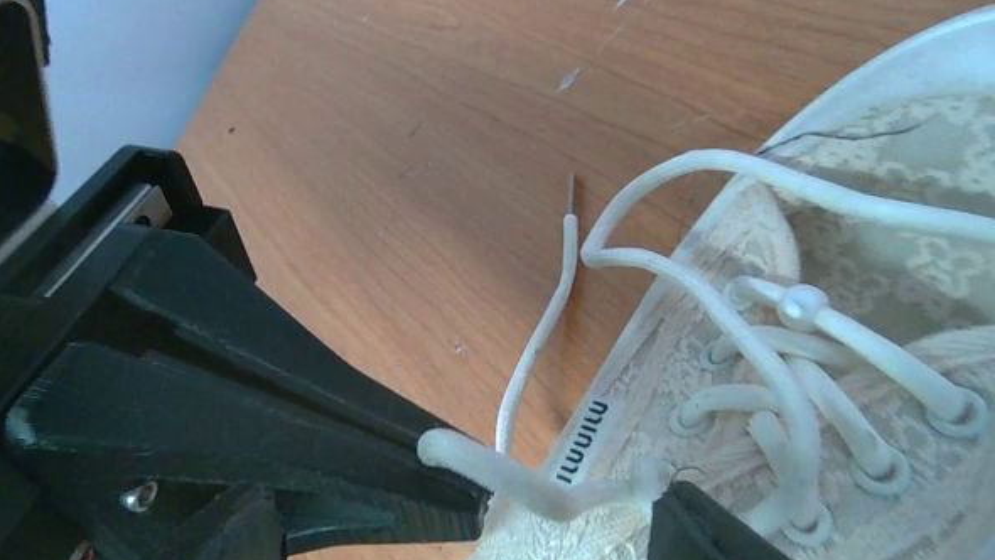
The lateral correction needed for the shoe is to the right.
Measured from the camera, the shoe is 129 mm away.
